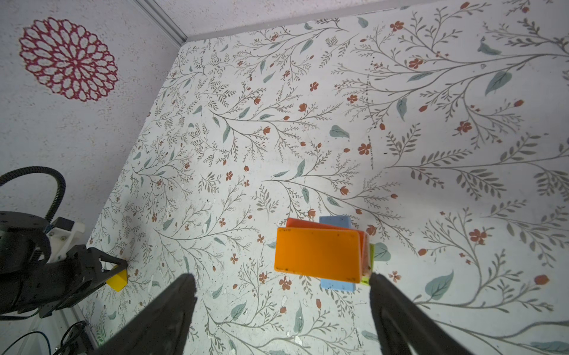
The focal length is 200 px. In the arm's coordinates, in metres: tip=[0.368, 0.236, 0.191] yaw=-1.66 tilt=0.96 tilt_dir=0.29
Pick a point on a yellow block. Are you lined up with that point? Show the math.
Yellow block: at (317, 253)
Where the gripper would land if lowered vertically: (310, 279)
Error right in the picture ≈ 0.006 m
Error up in the picture ≈ 0.015 m
Picture right, in the arm's axes = (cos(yaw), sin(yaw)) = (cos(-1.66), sin(-1.66)) = (-0.089, -0.996)
Picture up, in the arm's axes = (-sin(yaw), cos(yaw)) = (0.996, -0.089)
Move = error right × picture right + error up × picture up = 0.006 × (-0.089, -0.996) + 0.015 × (0.996, -0.089) = (0.014, -0.007) m
Target = tip + move = (0.368, 0.236) + (0.014, -0.007) = (0.382, 0.229) m
Distance to move = √(0.014² + (-0.007)²) = 0.016 m
Lined up (within 0.02 m)? 0.016 < 0.02, so yes
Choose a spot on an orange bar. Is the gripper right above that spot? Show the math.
Orange bar: at (364, 238)
Where the gripper would land if lowered vertically: (310, 279)
Error right in the picture ≈ 0.035 m
Error up in the picture ≈ 0.024 m
Picture right, in the arm's axes = (cos(yaw), sin(yaw)) = (cos(-1.66), sin(-1.66)) = (-0.089, -0.996)
Picture up, in the arm's axes = (-sin(yaw), cos(yaw)) = (0.996, -0.089)
Move = error right × picture right + error up × picture up = 0.035 × (-0.089, -0.996) + 0.024 × (0.996, -0.089) = (0.021, -0.037) m
Target = tip + move = (0.368, 0.236) + (0.021, -0.037) = (0.389, 0.199) m
Distance to move = √(0.021² + (-0.037)²) = 0.043 m
Lined up (within 0.02 m)? 0.043 ≥ 0.02, so no
